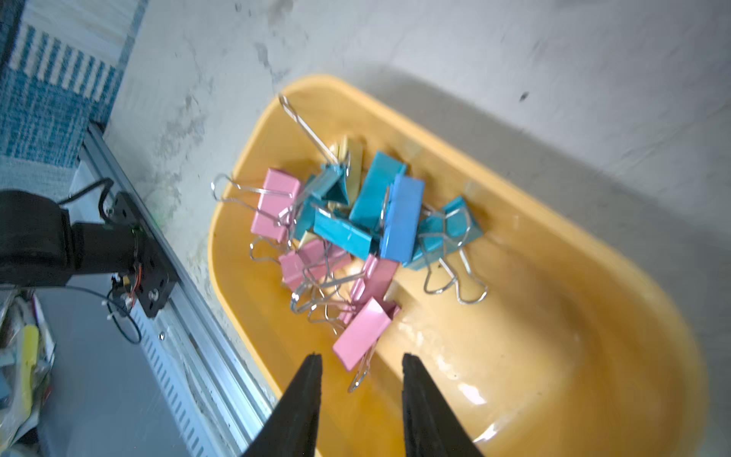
I need to move sideways to line up with the blue clip at pixel column 407, row 189, and the move is 1 inch to the right.
For the fingertips to be even with the pink binder clip at pixel column 371, row 321, the arm must advance 3 inches.
As shown by the wrist cam, the gripper reaches the blue clip at pixel column 407, row 189 in aim by moving up.
The axial distance from the jaws to the blue clip at pixel column 407, row 189 is 4 inches.
